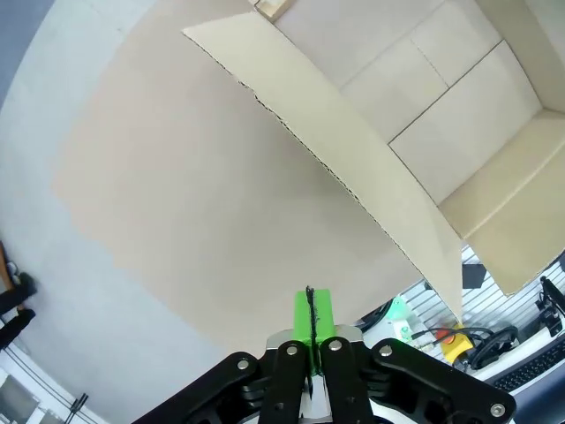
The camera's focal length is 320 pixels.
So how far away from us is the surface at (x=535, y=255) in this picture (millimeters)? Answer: 242
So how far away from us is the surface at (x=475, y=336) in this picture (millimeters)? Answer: 678
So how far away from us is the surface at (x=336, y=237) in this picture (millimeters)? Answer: 479
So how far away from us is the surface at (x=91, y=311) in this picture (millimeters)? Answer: 1842
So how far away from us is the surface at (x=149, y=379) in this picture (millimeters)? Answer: 2093
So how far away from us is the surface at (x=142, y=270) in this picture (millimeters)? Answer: 552
